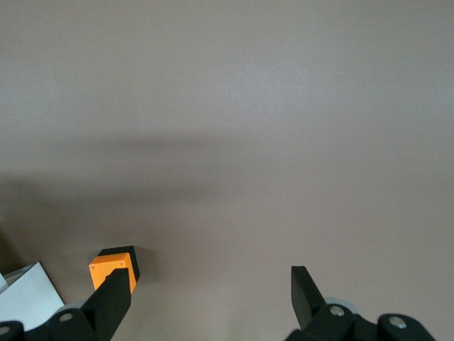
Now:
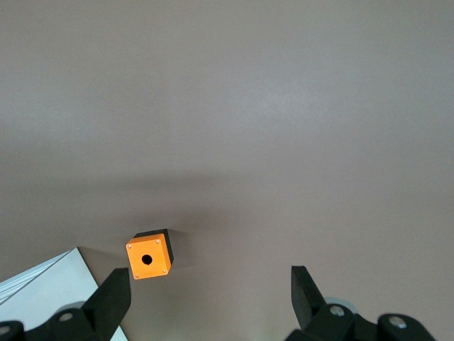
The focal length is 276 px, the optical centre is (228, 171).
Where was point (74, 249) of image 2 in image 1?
[37, 263]
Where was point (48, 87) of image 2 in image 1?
[2, 95]
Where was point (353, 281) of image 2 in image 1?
hidden
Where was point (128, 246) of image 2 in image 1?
[91, 266]
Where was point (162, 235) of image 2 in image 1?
[127, 254]
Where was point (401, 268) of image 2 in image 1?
[361, 287]
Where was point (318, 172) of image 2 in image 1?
[287, 195]
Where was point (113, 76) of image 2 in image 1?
[75, 88]
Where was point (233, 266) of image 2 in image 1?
[200, 282]
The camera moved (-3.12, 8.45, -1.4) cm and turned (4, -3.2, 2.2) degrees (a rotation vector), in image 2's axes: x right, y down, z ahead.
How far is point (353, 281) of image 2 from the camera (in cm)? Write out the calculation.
In image 1: hidden, so can't triangulate
Estimated depth: about 62.2 cm
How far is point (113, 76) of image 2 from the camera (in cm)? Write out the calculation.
In image 1: (75, 88)
Lens distortion: small
Without the rotation = (75, 88) rotated by (-4, 3.2, -2.2) degrees = (94, 116)
Parallax in y = 116 - 76 = 40 px
Pixels from centre = 116 - 171 = -55 px
Depth = (focal length * move down - pixels from centre * move ahead) / parallax = (276 * 8.45 - (-55) * (-1.4)) / 40 = (2332.2 - 77) / 40 = 2255.2 / 40 = 56.4 cm
